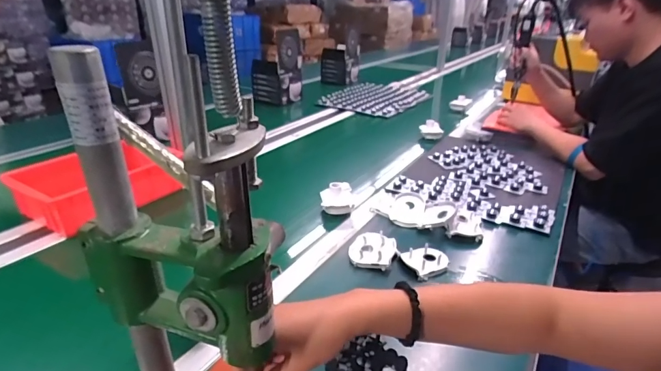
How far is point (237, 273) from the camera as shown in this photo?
25.4 centimetres

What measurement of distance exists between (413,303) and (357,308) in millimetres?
54

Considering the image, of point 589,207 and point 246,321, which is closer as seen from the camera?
point 246,321

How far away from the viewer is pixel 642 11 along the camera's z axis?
998 millimetres

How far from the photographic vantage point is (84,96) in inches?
10.01

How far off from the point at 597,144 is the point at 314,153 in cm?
81.9

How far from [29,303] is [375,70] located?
221.3cm

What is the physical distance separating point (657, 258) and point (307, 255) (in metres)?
1.043

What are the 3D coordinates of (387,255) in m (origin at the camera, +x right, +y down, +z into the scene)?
(0.095, 0.118, 0.660)

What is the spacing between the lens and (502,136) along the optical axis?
121.1 cm

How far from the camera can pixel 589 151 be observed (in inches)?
40.22

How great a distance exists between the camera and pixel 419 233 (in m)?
0.757

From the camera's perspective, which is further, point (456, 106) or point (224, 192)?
point (456, 106)

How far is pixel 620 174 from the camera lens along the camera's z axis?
1008mm

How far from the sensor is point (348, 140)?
1495 millimetres

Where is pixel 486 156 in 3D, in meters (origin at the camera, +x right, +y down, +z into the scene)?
(0.430, -0.080, 1.091)

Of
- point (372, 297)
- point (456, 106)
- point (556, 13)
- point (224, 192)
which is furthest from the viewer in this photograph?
point (556, 13)

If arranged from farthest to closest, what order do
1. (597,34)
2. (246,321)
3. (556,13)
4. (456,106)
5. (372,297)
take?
1. (556,13)
2. (456,106)
3. (597,34)
4. (372,297)
5. (246,321)

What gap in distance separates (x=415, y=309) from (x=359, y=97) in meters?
1.425

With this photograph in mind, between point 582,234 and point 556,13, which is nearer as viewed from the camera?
point 582,234

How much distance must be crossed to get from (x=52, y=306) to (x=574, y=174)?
3.925 feet

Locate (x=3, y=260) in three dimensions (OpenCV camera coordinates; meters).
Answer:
(-0.561, 0.129, 0.682)

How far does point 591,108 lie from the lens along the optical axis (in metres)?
1.295
